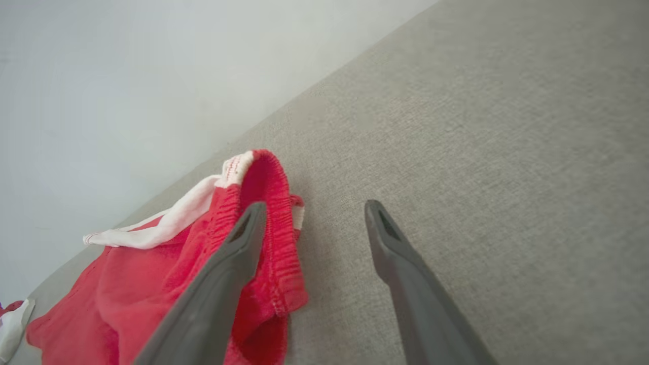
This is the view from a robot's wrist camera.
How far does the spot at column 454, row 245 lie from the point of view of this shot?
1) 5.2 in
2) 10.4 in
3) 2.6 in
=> 1
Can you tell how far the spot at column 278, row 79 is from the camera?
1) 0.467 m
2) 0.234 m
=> 1
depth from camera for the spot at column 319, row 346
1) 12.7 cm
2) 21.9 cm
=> 1
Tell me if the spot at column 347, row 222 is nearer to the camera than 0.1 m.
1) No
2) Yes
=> 1
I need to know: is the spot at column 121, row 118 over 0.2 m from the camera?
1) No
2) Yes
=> 2
